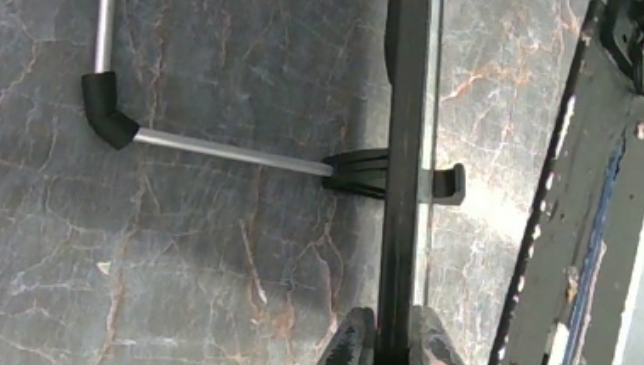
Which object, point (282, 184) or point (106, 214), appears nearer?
point (106, 214)

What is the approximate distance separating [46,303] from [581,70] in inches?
13.66

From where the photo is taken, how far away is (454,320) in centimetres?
36.4

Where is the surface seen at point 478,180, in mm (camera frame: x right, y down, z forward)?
(83, -1, 383)

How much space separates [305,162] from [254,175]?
0.081ft

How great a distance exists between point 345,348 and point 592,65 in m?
0.40

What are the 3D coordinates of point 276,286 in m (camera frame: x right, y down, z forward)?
(-0.018, 0.042, 0.296)

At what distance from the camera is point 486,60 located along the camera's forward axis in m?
0.39

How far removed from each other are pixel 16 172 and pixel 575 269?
326 mm

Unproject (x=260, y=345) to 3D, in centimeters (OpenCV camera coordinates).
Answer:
(-2.3, 6.4, 28.9)

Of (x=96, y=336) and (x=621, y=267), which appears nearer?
(x=96, y=336)

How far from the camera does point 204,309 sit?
0.28 metres

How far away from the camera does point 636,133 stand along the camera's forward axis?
1.620 feet

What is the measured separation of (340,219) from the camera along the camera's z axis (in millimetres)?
321

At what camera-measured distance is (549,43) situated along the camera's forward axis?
0.43 metres

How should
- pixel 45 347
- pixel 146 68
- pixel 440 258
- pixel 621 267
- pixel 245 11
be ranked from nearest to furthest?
pixel 45 347 < pixel 146 68 < pixel 245 11 < pixel 440 258 < pixel 621 267

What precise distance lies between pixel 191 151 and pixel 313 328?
0.09 meters

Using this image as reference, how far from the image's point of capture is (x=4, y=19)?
0.24 metres

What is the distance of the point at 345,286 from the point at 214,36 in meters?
0.12

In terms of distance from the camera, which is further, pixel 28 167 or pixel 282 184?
pixel 282 184

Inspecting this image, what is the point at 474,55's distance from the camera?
38.7cm

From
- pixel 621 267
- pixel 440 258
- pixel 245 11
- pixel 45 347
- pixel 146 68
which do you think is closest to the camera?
pixel 45 347

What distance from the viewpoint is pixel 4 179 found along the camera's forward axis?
23.5 cm
